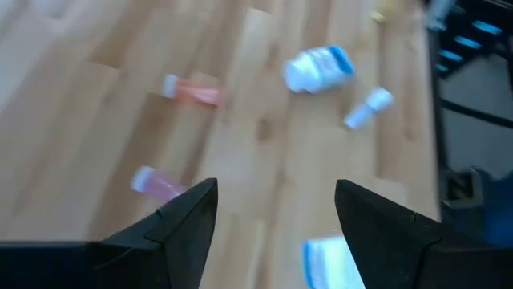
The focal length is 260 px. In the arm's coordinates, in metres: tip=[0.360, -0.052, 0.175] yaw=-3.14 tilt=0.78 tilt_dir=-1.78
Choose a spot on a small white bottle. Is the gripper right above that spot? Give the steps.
Small white bottle: pixel (378, 103)
Going straight down, the gripper lands at: (232, 233)
Error right in the image ≈ 0.161 m
Error up in the image ≈ 0.143 m
Image right, in the arm's axes = (cos(yaw), sin(yaw)) = (cos(-3.14), sin(-3.14)) = (-1.000, -0.002)
Image up, in the arm's axes = (-sin(yaw), cos(yaw)) = (0.002, -1.000)
Move = error right × image right + error up × image up = 0.161 × (-1.000, -0.002) + 0.143 × (0.002, -1.000) = (-0.161, -0.143) m
Goal = tip + move = (0.360, -0.052) + (-0.161, -0.143) = (0.199, -0.195) m
Length of the move = √((-0.161)² + (-0.143)²) = 0.215 m
Lined up (within 0.02 m)? 0.215 ≥ 0.02, so no
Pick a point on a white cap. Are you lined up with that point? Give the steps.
White cap: pixel (171, 79)
Going straight down, the gripper lands at: (232, 233)
Error right in the image ≈ -0.087 m
Error up in the image ≈ 0.187 m
Image right, in the arm's axes = (cos(yaw), sin(yaw)) = (cos(-3.14), sin(-3.14)) = (-1.000, -0.002)
Image up, in the arm's axes = (-sin(yaw), cos(yaw)) = (0.002, -1.000)
Move = error right × image right + error up × image up = -0.087 × (-1.000, -0.002) + 0.187 × (0.002, -1.000) = (0.087, -0.187) m
Goal = tip + move = (0.360, -0.052) + (0.087, -0.187) = (0.447, -0.239) m
Length of the move = √(0.087² + (-0.187)²) = 0.206 m
Lined up (within 0.02 m)? 0.206 ≥ 0.02, so no
